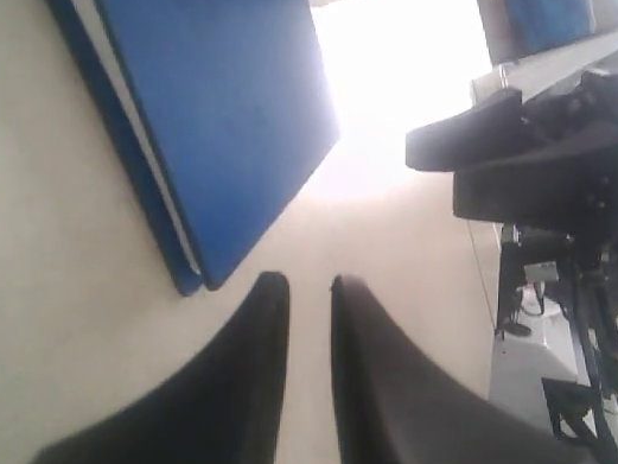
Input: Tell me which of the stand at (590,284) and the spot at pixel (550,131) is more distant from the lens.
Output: The stand at (590,284) is more distant.
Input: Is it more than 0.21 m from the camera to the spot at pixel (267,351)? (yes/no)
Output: No.
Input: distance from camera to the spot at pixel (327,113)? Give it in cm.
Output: 34.2 cm or so.
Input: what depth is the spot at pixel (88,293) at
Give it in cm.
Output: It's 18.0 cm away.
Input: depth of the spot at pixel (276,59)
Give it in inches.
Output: The camera is 11.0 in from the spot at pixel (276,59).
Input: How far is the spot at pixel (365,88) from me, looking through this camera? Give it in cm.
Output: 48.7 cm.
